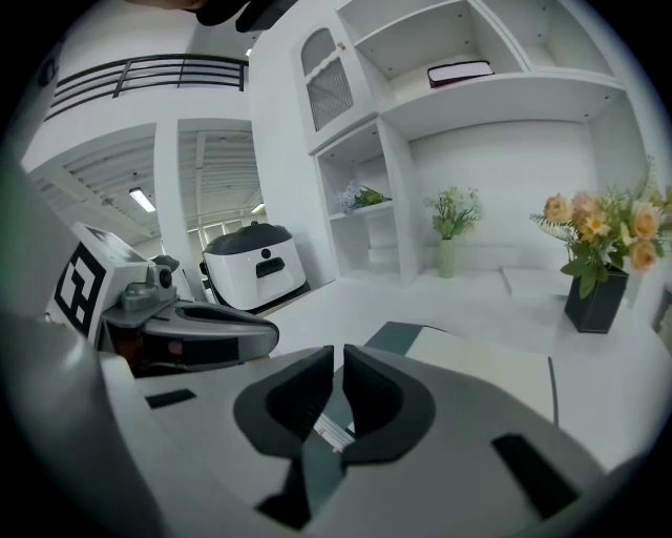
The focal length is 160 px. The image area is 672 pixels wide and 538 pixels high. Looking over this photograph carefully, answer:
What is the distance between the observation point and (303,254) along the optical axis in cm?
124.1

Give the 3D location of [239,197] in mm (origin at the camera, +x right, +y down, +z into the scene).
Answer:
(-2768, -2069, 3784)

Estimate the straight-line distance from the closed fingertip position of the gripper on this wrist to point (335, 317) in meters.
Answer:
0.305

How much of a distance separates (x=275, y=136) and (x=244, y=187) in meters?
3.277

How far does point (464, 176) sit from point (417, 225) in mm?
253

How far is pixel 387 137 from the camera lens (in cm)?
35.6

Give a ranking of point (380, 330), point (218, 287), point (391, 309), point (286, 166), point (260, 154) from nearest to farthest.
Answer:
point (380, 330), point (391, 309), point (218, 287), point (286, 166), point (260, 154)

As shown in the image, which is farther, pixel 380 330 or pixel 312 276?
pixel 312 276

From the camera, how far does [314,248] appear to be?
1.122 meters

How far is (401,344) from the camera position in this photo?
26.5 cm

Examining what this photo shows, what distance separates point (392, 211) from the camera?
65.5 centimetres

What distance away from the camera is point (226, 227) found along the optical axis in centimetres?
399.6

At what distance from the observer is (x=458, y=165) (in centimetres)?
41.7

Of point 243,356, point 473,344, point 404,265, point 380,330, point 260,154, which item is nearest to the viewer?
point 243,356

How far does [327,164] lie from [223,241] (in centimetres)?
64.1

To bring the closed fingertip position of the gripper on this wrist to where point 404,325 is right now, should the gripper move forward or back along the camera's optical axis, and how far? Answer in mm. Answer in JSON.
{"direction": "forward", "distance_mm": 202}

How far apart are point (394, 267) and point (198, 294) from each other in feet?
4.941

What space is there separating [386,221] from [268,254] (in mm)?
630

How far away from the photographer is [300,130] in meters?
0.824

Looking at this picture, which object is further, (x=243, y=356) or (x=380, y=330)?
(x=380, y=330)

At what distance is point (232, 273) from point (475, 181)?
3.610 ft

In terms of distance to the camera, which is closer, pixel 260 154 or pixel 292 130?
pixel 292 130

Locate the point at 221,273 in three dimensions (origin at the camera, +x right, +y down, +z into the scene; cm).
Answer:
(-61.7, 1.4, 71.9)

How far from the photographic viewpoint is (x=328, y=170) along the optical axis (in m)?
0.559

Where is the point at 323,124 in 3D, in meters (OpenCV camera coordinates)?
(-0.053, -0.515, 0.440)

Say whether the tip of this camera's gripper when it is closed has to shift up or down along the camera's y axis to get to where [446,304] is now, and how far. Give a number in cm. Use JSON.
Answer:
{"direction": "down", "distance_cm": 2.9}

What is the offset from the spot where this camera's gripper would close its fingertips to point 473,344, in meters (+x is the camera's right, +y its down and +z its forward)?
(0.240, 0.074, 0.107)
